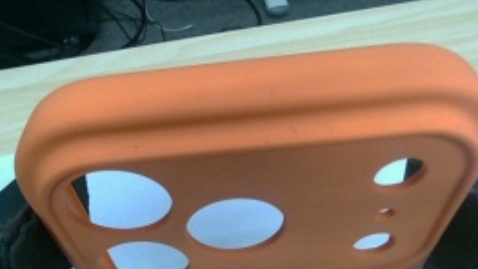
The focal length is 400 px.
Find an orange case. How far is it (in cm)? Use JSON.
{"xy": [277, 131], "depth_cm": 5.4}
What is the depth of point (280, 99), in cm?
5.3
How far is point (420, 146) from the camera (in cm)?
5.6
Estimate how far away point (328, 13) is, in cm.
129.7
